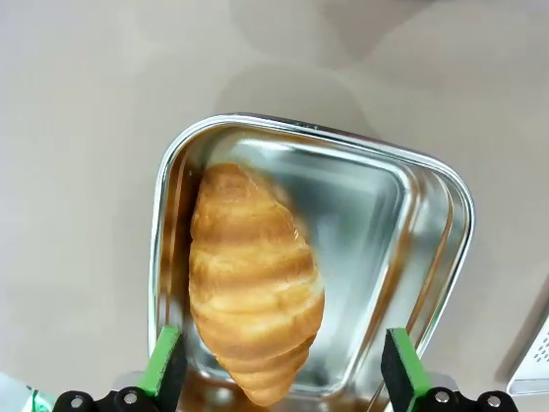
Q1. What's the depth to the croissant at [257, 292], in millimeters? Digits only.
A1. 158

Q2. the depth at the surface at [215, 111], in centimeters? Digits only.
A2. 17

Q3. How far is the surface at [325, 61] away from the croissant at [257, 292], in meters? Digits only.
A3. 0.11

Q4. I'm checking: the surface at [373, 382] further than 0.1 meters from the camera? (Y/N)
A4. Y

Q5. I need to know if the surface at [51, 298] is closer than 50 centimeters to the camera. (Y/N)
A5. Y

